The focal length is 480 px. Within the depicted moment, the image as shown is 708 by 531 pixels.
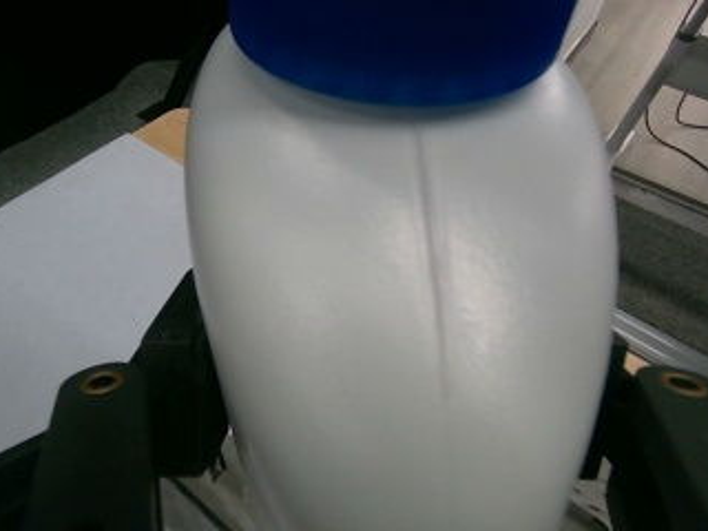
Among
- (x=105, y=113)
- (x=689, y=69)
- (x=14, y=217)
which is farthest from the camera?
(x=105, y=113)

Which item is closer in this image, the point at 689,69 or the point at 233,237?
the point at 233,237

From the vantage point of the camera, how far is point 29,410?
0.995 feet

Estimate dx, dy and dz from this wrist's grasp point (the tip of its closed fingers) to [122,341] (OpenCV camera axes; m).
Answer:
(-0.170, 0.050, 0.229)

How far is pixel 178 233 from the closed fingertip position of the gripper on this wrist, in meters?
0.336

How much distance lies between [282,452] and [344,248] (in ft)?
0.095

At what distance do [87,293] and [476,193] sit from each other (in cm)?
37.2

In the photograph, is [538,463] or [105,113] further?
[105,113]

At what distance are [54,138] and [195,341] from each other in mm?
1595

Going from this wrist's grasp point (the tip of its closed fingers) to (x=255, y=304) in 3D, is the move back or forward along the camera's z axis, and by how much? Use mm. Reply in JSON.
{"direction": "back", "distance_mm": 47}

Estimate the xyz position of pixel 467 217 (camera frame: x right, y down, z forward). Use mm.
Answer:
(16, -7, 68)

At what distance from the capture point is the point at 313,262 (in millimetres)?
65

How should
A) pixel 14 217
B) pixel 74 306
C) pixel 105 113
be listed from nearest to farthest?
pixel 74 306, pixel 14 217, pixel 105 113

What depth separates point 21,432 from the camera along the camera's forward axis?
0.295 m

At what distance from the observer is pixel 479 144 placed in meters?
0.071

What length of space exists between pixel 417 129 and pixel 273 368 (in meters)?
0.040

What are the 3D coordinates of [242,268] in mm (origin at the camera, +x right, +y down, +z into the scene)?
(-16, 0, 67)

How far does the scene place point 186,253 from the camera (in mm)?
398

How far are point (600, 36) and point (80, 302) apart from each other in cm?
228.5

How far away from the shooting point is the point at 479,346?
0.209 feet

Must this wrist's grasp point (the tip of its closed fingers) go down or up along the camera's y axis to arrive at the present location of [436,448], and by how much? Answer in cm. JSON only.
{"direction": "down", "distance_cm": 1.7}

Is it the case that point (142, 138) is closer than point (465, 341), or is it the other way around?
point (465, 341)

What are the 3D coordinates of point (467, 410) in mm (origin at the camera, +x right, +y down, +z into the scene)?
(14, 18, 62)

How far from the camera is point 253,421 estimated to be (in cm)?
6.7

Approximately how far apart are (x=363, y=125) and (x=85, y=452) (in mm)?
57

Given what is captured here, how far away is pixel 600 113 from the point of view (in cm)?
171.1

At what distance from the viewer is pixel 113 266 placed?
380mm
